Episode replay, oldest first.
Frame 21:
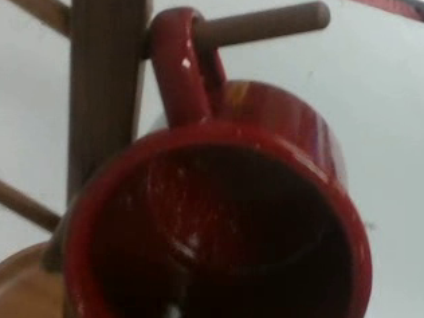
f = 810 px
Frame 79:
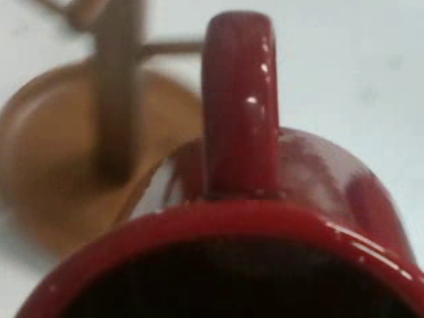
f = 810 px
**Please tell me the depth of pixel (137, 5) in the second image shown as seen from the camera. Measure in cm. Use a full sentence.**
The distance between the lens and pixel (137, 5) in the second image shown is 35.5 centimetres.

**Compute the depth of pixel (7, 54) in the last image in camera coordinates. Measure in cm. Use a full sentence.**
The distance between the camera and pixel (7, 54) in the last image comes out to 54.3 centimetres.

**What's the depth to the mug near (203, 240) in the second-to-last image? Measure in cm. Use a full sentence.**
The mug near (203, 240) in the second-to-last image has a depth from the camera of 33.9 centimetres.

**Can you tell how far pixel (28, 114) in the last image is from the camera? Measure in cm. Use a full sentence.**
From the lens, pixel (28, 114) in the last image is about 50.3 centimetres away.

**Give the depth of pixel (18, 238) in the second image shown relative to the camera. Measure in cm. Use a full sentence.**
The z-distance from the camera to pixel (18, 238) in the second image shown is 48.3 centimetres.

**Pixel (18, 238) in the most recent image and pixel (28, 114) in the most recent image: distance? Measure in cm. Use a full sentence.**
Measured in 3D, the distance from pixel (18, 238) in the most recent image to pixel (28, 114) in the most recent image is 7.5 centimetres.

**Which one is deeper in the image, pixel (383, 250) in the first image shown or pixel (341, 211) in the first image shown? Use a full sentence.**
Looking at pixel (341, 211) in the first image shown and pixel (383, 250) in the first image shown, the one further back is pixel (383, 250) in the first image shown.

